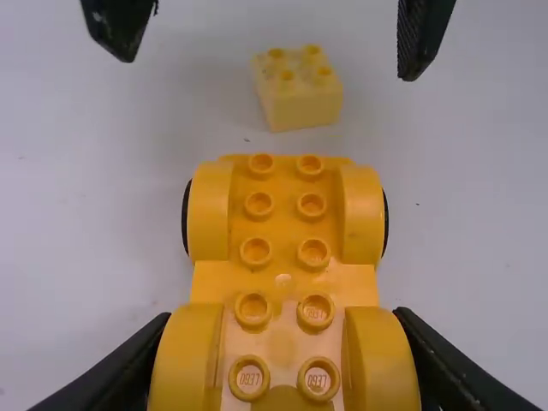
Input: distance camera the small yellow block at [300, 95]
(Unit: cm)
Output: About 14 cm.
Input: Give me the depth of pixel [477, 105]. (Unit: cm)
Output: About 17 cm.
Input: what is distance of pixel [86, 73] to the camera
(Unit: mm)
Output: About 171 mm.
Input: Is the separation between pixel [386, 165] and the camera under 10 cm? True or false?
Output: False.
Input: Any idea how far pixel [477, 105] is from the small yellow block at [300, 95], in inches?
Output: About 4 in.
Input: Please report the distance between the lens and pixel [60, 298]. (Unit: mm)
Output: About 108 mm.
